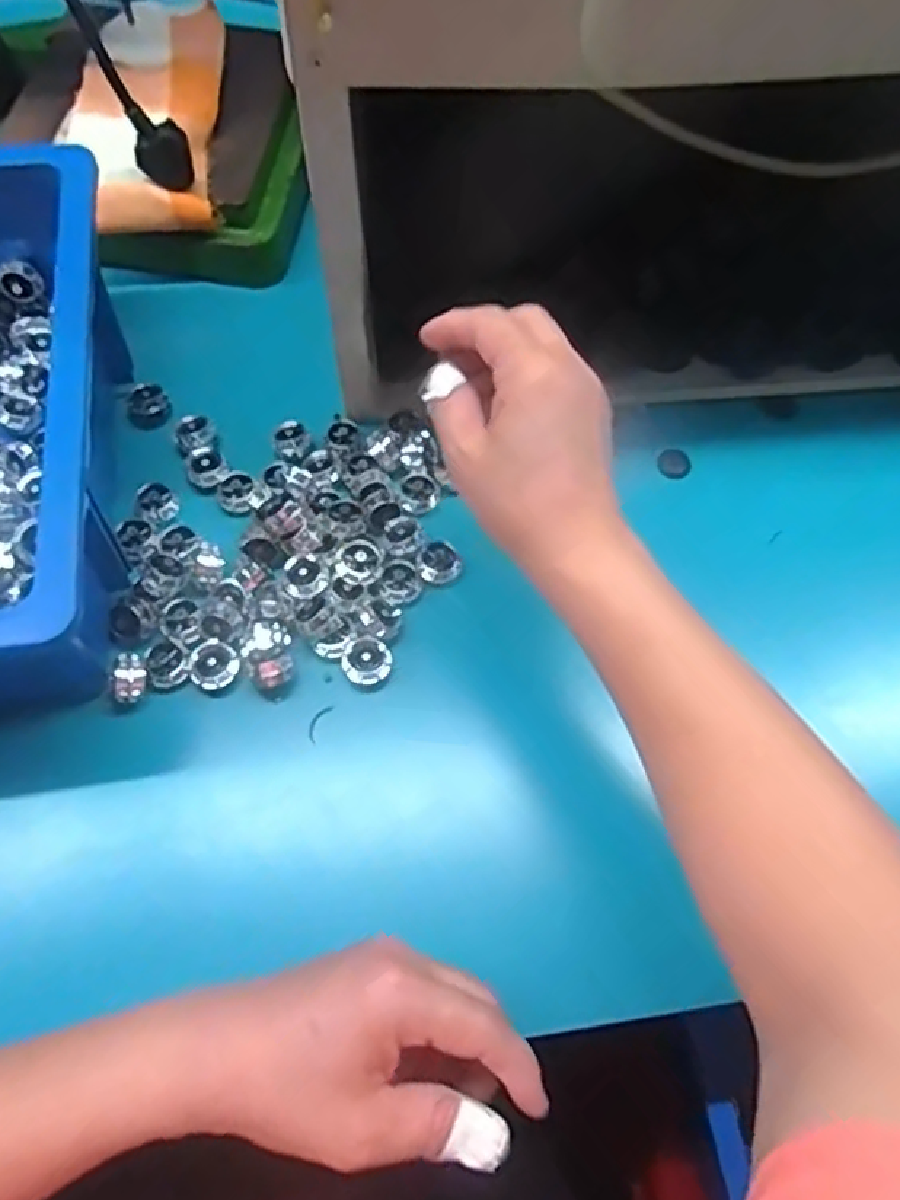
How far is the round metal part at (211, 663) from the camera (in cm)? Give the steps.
Edge pixels: (214, 639), (214, 693)
True span ≈ 2.9 cm
Span in the image = 693 - 639 = 54 px
Focal length ≈ 830 px
Depth = focal length * true span / span in the image = 830 * 2.9 / 54 = 44.6 cm
